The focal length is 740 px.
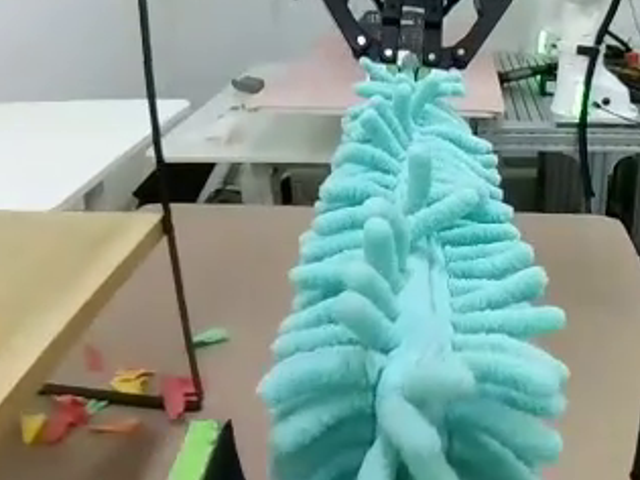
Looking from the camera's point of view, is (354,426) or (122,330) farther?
(122,330)

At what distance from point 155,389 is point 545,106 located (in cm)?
153.4

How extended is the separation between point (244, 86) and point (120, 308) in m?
1.738

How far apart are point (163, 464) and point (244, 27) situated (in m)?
3.055

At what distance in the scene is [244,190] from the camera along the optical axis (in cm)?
223.3

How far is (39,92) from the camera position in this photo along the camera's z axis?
2.199 m

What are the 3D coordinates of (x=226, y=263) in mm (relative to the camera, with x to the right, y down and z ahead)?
(-99, 25, 778)

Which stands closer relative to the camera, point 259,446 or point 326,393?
point 326,393

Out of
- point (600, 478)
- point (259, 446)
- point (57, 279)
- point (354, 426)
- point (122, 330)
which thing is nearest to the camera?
point (354, 426)

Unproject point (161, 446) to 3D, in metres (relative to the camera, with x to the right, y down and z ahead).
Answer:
(-0.117, 0.150, 0.516)

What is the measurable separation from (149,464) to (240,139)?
62.04 inches

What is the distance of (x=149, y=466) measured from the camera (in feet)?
1.627

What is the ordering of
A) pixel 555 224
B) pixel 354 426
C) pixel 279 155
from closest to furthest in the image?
pixel 354 426, pixel 555 224, pixel 279 155

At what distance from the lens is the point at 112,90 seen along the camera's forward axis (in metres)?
2.725

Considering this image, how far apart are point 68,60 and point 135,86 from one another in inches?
22.22

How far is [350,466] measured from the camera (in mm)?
145

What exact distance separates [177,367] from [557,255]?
15.99 inches

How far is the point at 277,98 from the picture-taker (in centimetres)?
178.9

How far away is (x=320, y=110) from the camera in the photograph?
1.695 metres

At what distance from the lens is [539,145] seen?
1701 mm

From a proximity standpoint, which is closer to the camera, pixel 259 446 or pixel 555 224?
pixel 259 446

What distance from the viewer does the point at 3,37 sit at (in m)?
1.982

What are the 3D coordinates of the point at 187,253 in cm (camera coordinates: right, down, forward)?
(-14.6, 1.5, 80.3)
